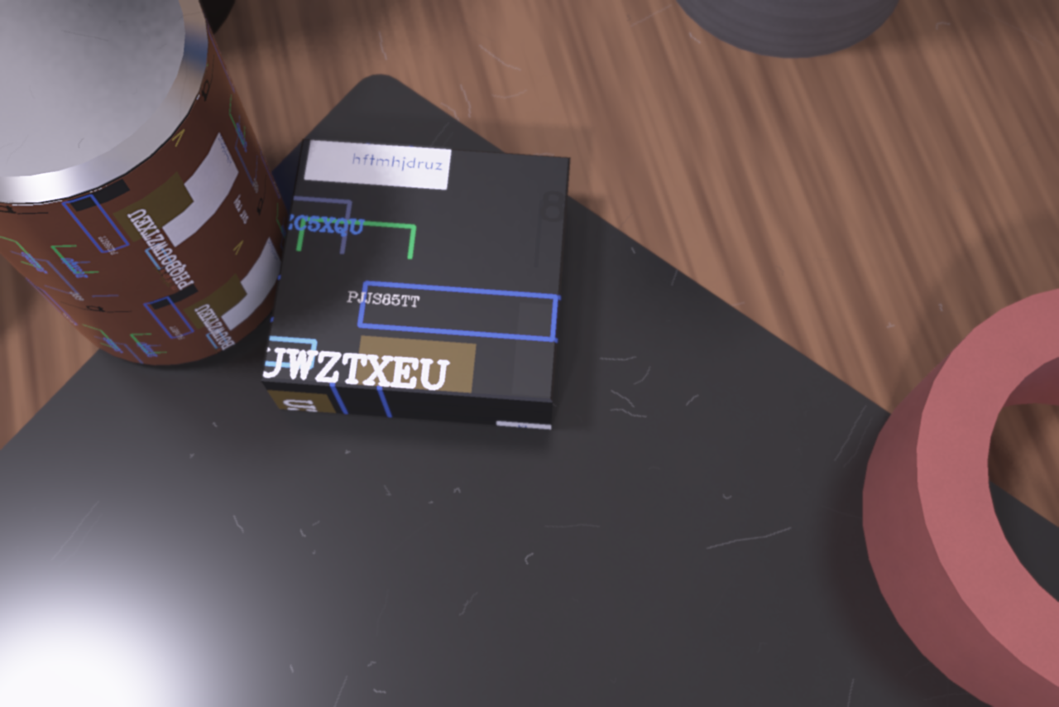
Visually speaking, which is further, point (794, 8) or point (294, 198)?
point (794, 8)

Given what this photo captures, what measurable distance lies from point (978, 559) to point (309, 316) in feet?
0.616

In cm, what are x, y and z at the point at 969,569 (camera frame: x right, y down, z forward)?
(10.7, 5.3, 27.0)

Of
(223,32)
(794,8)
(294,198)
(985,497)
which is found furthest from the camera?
(223,32)

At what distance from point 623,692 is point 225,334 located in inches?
6.05

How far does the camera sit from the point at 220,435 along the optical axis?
0.331m

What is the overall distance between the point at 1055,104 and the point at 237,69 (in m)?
0.277

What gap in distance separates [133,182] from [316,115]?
0.133 meters

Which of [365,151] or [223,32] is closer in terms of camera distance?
[365,151]

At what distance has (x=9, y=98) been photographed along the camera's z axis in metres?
0.244

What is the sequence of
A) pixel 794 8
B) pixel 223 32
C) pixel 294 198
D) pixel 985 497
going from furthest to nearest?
pixel 223 32, pixel 794 8, pixel 294 198, pixel 985 497

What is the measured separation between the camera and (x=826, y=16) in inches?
14.15

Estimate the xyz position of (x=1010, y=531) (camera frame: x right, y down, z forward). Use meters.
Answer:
(0.139, 0.051, 0.322)

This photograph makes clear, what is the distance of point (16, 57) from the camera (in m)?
0.248

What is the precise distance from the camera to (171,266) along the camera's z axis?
0.926 ft

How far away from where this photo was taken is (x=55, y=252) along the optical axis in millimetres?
262

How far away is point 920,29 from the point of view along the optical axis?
384 millimetres

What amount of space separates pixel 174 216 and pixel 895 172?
22.9 centimetres

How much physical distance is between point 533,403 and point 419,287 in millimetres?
47

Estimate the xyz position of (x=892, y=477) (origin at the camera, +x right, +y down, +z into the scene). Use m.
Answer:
(0.098, 0.033, 0.299)

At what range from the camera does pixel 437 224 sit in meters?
0.326

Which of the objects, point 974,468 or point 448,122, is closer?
point 974,468

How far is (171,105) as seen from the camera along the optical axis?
0.245 metres
